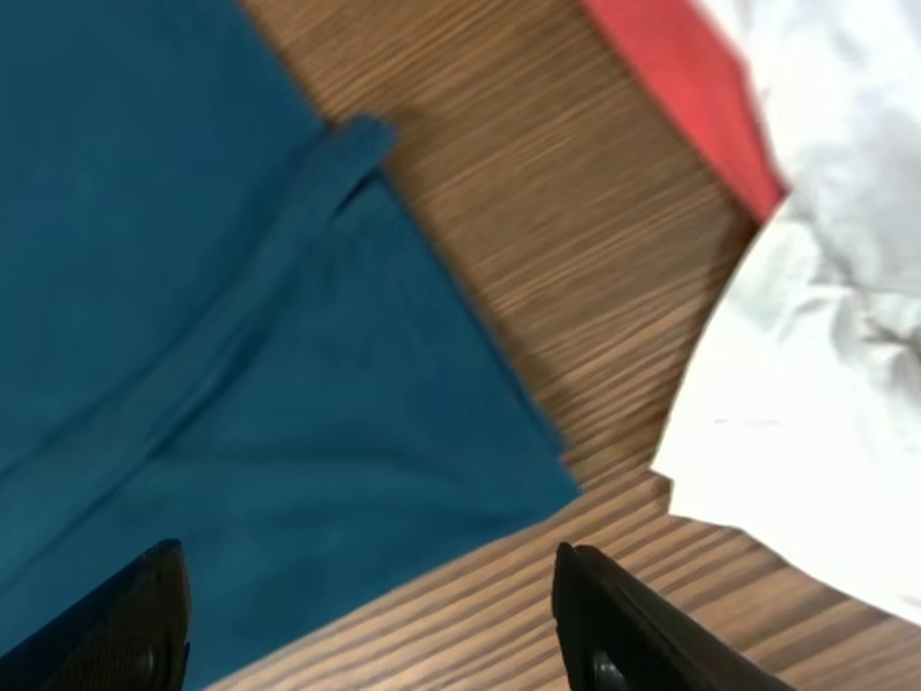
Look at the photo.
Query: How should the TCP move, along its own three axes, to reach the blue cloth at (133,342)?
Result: left by 11.1 centimeters / down by 4.1 centimeters / forward by 17.4 centimeters
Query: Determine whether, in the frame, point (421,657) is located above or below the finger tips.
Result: below
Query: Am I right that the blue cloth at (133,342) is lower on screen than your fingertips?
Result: no
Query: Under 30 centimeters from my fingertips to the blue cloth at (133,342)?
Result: yes
